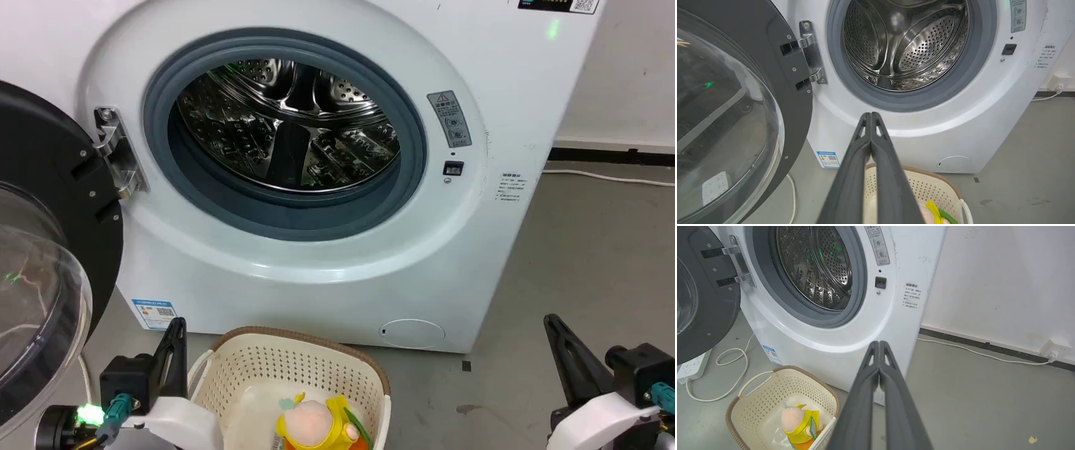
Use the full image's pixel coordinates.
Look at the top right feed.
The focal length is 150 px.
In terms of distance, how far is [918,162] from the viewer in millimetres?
537

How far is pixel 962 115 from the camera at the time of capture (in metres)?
0.404

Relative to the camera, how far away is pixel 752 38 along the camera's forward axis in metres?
0.221

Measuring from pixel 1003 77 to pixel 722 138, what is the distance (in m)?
0.578

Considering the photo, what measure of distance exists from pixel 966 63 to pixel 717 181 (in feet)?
1.816

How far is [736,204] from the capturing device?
23.0 cm

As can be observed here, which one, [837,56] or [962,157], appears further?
[962,157]

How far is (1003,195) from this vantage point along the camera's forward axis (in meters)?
0.517

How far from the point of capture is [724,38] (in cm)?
19.6

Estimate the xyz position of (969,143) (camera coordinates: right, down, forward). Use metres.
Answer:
(0.289, 0.107, 0.452)

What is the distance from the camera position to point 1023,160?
61.1 cm

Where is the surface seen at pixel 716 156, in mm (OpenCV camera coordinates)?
(-280, 86, 259)

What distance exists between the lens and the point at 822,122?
448 millimetres

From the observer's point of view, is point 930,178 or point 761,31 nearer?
point 761,31

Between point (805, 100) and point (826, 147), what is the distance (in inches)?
9.78

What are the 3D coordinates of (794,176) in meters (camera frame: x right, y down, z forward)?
(-0.331, 0.286, 0.630)

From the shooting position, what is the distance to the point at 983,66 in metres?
0.328

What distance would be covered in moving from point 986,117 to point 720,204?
0.592 meters

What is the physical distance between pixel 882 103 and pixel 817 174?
445mm

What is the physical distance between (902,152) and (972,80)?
293 mm

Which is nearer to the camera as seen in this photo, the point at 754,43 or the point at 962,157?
the point at 754,43

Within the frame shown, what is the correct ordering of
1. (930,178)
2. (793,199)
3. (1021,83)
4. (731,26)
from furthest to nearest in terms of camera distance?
(793,199) > (930,178) > (1021,83) > (731,26)

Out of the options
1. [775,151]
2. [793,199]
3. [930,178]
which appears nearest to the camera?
[775,151]
